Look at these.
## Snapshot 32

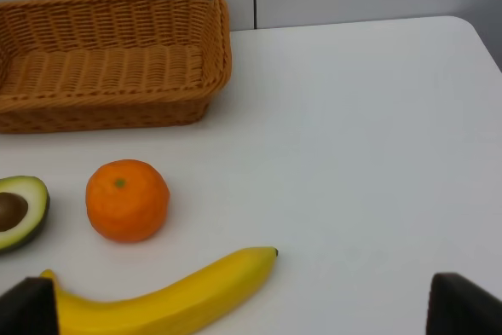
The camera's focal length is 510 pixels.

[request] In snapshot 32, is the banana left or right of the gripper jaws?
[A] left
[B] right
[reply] A
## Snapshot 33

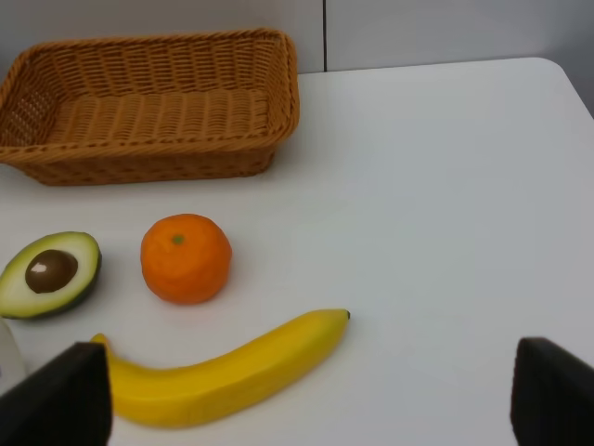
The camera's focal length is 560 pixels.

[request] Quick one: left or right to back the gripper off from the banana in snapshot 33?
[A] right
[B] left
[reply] A
